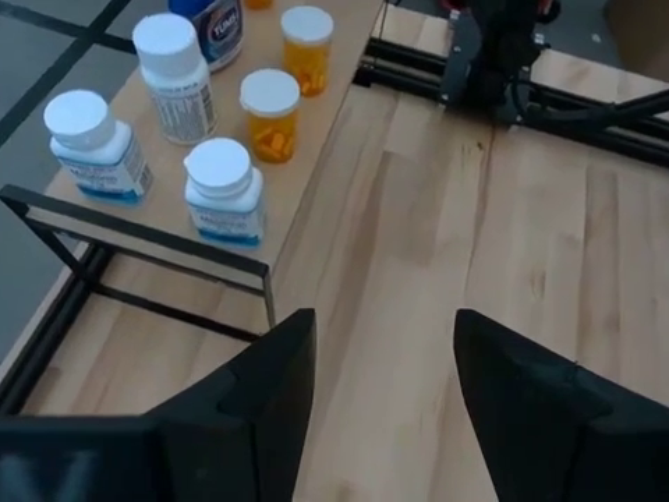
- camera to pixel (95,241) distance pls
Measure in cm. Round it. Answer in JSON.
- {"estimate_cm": 35}
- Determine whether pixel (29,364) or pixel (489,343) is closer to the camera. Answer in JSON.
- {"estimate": "pixel (489,343)"}
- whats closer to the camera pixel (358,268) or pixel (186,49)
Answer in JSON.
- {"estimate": "pixel (186,49)"}
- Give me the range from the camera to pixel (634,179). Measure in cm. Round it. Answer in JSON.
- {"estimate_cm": 62}
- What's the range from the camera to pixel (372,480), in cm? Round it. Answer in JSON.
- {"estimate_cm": 42}
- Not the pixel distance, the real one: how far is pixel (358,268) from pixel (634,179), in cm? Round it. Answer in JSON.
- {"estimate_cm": 42}
